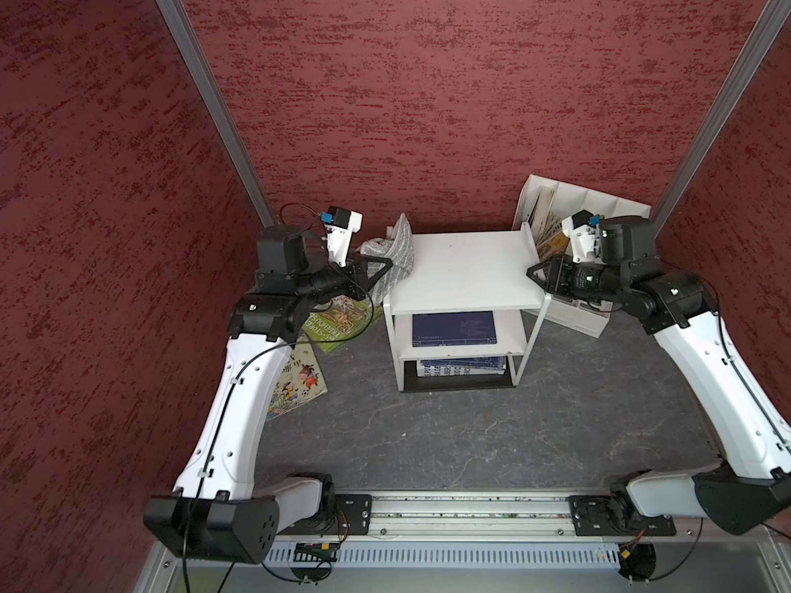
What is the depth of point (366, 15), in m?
0.756
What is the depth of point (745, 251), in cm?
83.7
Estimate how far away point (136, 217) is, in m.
0.676
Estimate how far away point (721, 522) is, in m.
0.448
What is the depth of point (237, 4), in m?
0.747
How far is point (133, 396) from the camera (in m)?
0.670
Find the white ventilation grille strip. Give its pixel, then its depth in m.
(280, 555), 0.715 m
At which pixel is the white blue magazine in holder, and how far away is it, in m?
(537, 194), 1.038 m
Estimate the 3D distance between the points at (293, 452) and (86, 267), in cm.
52.6
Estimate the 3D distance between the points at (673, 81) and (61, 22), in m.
1.134
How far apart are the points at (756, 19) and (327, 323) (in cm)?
119.3
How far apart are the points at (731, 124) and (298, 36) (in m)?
1.005
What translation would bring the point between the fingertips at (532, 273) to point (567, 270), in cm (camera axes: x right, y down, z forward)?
3.2, -0.3, -10.0
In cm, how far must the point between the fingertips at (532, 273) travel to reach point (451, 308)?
17.0
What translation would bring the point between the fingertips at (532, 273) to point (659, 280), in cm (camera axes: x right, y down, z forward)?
11.1, 1.6, -22.2
